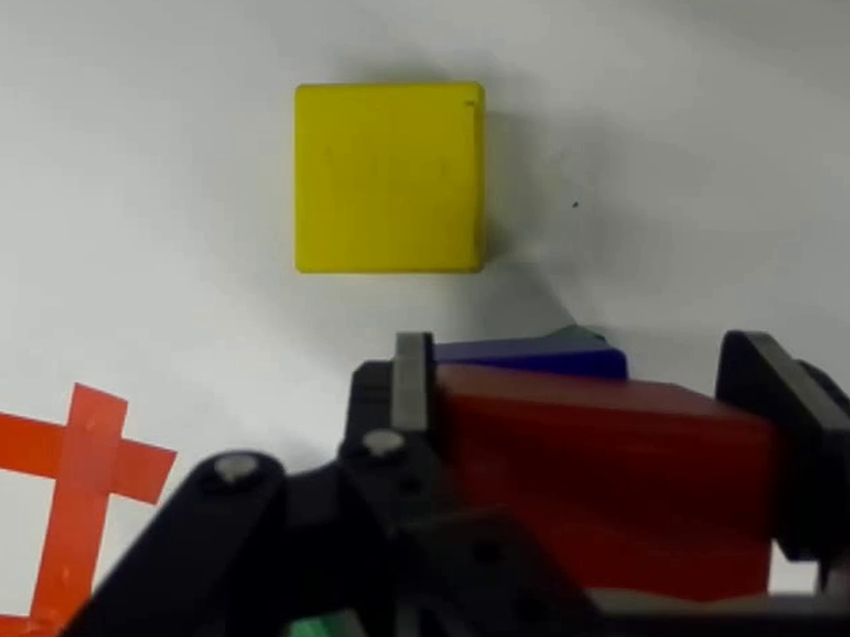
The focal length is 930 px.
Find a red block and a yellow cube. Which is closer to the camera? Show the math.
Red block: at (629, 468), depth: about 14.2 cm
Yellow cube: at (388, 136), depth: about 23.9 cm
Comparison: 14.2 < 23.9
Answer: red block
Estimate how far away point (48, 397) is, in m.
0.298
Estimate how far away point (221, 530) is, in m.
0.106
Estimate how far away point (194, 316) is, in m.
0.294
